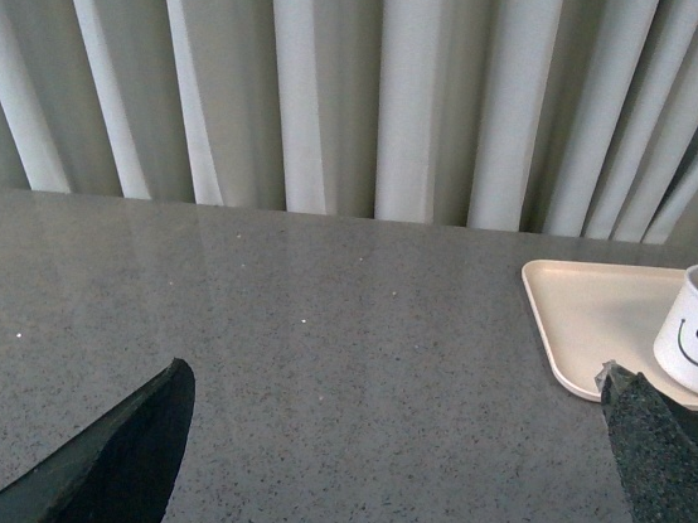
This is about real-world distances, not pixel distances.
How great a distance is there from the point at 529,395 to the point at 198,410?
274 mm

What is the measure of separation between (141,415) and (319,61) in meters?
0.573

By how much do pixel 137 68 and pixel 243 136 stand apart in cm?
15.6

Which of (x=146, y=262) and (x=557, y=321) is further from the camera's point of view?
(x=146, y=262)

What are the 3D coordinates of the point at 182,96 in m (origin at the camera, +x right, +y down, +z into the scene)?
(-0.210, -0.208, 0.636)

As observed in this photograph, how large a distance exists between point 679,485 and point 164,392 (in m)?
0.085

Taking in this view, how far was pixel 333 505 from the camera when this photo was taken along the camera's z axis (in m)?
0.328

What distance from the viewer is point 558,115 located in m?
0.633

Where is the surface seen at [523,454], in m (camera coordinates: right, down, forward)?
(0.130, 0.143, 0.369)

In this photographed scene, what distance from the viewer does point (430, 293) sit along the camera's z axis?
552 millimetres

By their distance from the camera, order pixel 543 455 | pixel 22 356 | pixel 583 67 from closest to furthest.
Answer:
pixel 543 455 → pixel 22 356 → pixel 583 67

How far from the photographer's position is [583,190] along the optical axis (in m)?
0.644

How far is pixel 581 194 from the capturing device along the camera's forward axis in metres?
0.649

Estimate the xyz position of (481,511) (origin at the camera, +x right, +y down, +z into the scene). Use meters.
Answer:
(0.088, 0.165, 0.327)

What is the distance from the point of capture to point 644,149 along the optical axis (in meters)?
0.595

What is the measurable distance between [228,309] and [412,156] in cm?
30.5

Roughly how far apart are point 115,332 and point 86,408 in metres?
0.099

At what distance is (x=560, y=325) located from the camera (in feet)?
1.660

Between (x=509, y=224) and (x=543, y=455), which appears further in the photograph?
(x=509, y=224)

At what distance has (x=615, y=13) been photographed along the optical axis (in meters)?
0.535

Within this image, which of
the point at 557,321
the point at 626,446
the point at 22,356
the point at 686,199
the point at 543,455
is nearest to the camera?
the point at 626,446

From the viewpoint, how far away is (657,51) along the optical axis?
540 mm

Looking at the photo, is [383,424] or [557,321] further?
[557,321]
